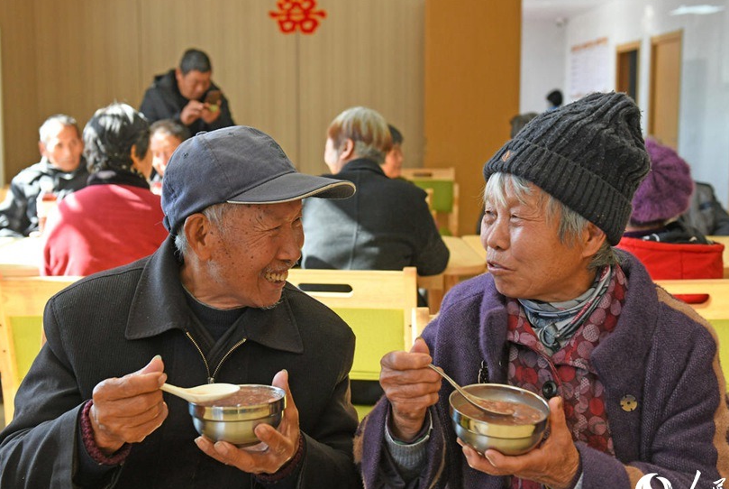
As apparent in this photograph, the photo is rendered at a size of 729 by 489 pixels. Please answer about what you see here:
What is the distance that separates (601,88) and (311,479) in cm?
1107

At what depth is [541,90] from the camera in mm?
14052

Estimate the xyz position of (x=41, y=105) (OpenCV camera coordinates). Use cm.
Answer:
(-267, -115, 724)

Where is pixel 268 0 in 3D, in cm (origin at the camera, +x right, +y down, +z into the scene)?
(-79, -202, 727)

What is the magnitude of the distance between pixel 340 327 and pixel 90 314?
41 cm

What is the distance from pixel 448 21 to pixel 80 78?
3.06 m

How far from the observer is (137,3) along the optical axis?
7.25 m

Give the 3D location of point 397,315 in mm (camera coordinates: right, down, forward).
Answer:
(78, 166, 2056)

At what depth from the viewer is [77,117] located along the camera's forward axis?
7.31 meters

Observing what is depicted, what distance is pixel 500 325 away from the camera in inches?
55.1

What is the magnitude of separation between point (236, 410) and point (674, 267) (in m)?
1.80

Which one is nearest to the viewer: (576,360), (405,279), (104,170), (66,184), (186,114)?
(576,360)

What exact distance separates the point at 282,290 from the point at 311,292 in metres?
0.66

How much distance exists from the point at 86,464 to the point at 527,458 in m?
0.61

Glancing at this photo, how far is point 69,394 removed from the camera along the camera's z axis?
136cm

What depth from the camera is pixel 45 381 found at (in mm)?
1359

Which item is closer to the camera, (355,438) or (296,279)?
(355,438)

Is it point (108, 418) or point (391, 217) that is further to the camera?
point (391, 217)

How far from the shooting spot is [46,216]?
11.2ft

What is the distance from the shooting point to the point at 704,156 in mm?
8348

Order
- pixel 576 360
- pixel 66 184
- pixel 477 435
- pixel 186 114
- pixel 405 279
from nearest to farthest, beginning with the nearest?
pixel 477 435
pixel 576 360
pixel 405 279
pixel 66 184
pixel 186 114

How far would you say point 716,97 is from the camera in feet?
26.1

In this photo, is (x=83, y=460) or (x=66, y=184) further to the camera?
(x=66, y=184)
